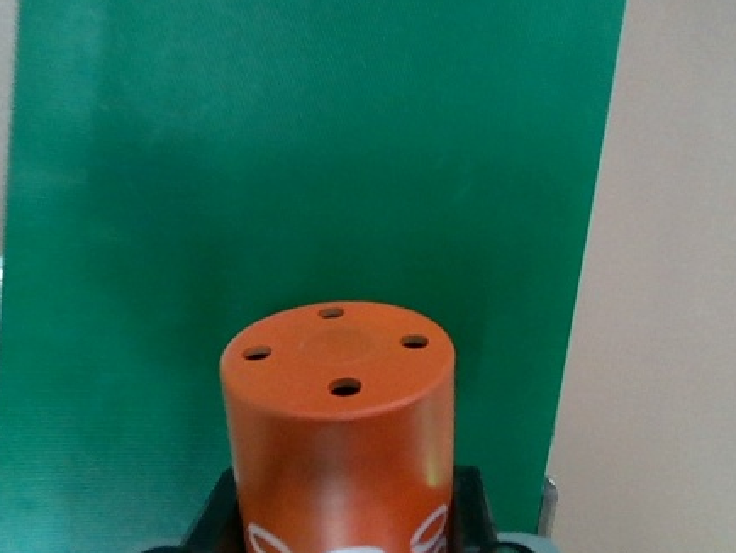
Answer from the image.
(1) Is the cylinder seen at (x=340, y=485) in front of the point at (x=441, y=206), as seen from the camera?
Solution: Yes
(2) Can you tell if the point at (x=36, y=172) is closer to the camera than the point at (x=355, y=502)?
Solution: No
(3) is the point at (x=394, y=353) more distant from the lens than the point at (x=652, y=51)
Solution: No
